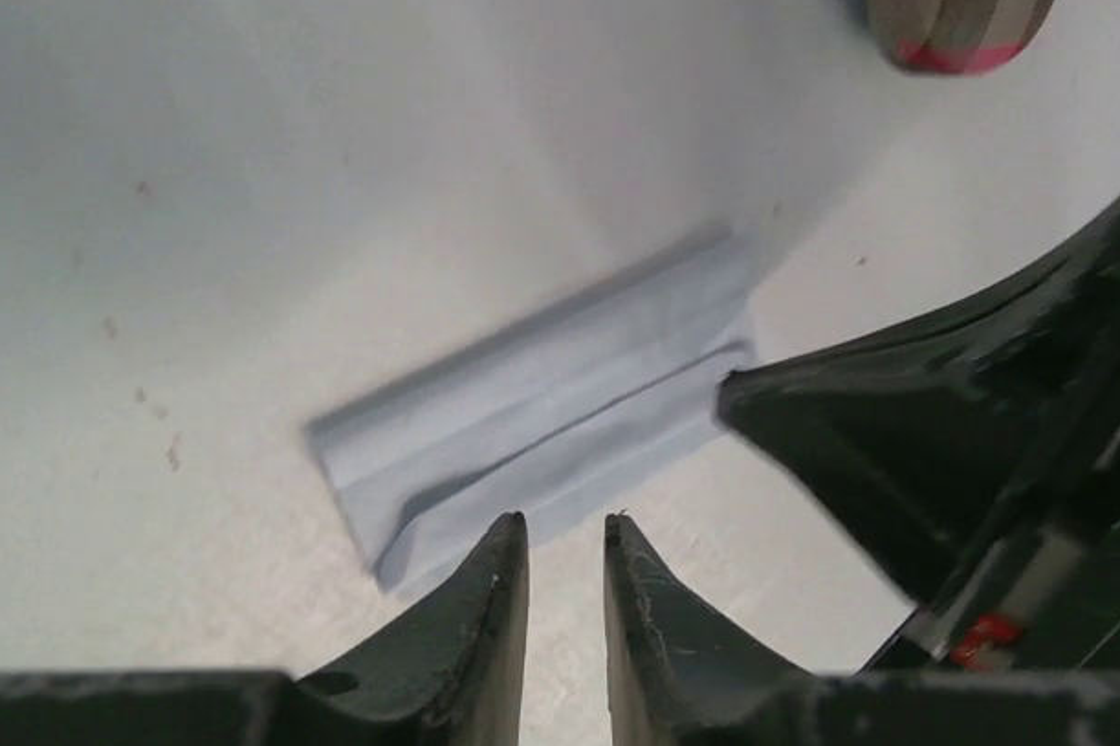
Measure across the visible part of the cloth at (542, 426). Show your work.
Physical size ≈ 13.6 cm
Edges: (344, 521), (748, 328)
Size in the image = √((748 − 344)² + (521 − 328)²) = 448 px
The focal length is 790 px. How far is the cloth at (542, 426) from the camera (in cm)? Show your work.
Distance from the camera = focal length × physical size ÷ size in the image = 790 × 13.6 ÷ 448 = 24.0 cm
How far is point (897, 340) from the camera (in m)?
0.187
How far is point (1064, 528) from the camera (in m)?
0.146
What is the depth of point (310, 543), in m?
0.200
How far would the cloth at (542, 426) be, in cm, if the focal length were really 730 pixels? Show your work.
Distance from the camera = focal length × physical size ÷ size in the image = 730 × 13.6 ÷ 448 = 22.2 cm
